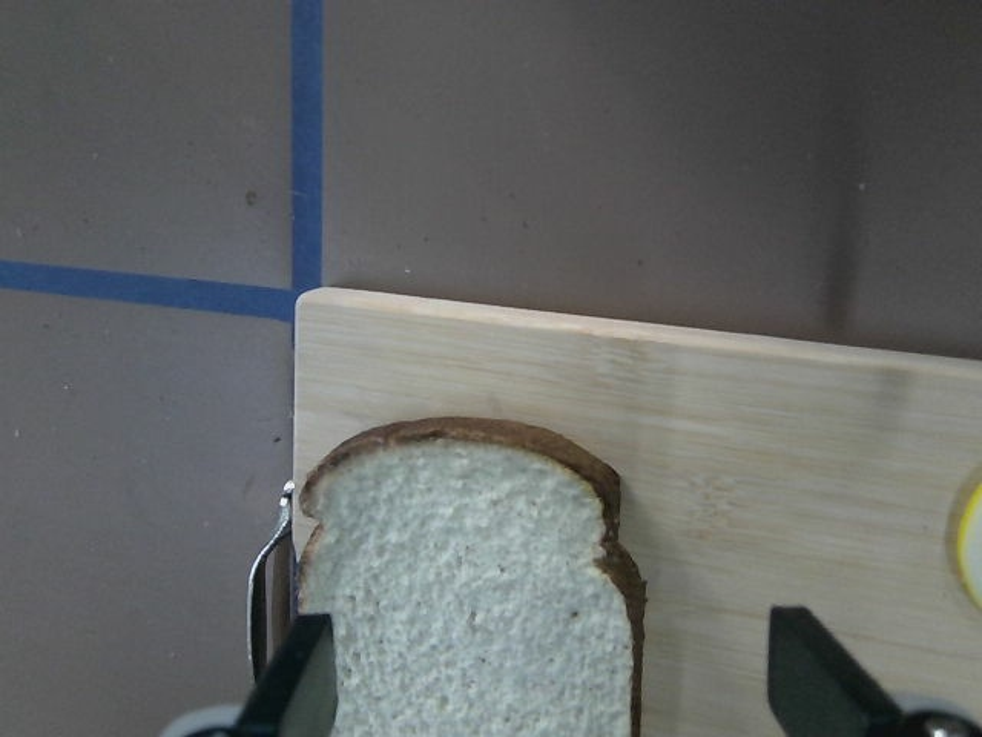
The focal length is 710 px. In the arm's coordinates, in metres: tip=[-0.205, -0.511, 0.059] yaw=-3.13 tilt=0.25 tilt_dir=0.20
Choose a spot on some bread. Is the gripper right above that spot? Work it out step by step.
Bread: pixel (476, 579)
Where the gripper would land: (566, 569)
Gap right in the picture ~ -0.025 m
Gap up in the picture ~ -0.007 m
Picture right, in the arm's axes = (cos(yaw), sin(yaw)) = (cos(-3.13), sin(-3.13)) = (-1.000, -0.012)
Picture up, in the arm's axes = (-sin(yaw), cos(yaw)) = (0.012, -1.000)
Move = gap right * picture right + gap up * picture up = -0.025 * (-1.000, -0.012) + (-0.007) * (0.012, -1.000) = (0.025, 0.007) m
Target = tip + move = (-0.205, -0.511) + (0.025, 0.007) = (-0.180, -0.504) m
Length of the move = sqrt(0.025**2 + 0.007**2) = 0.026 m
Lined up (within 0.02 m)? 0.026 >= 0.02, so no
